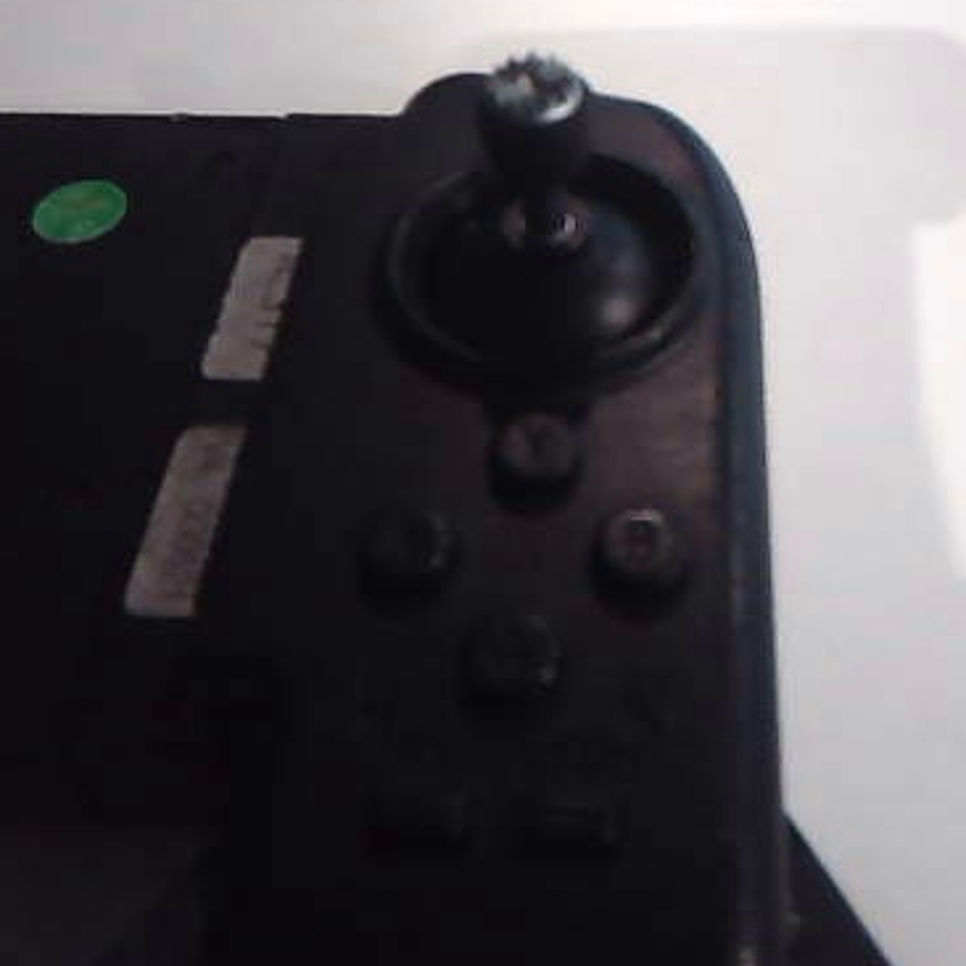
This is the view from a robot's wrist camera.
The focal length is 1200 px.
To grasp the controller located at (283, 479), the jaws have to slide left.
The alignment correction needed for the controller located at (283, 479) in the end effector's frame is 1.8 centimetres left and 2.4 centimetres up.
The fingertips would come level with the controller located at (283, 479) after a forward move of 1.3 centimetres.
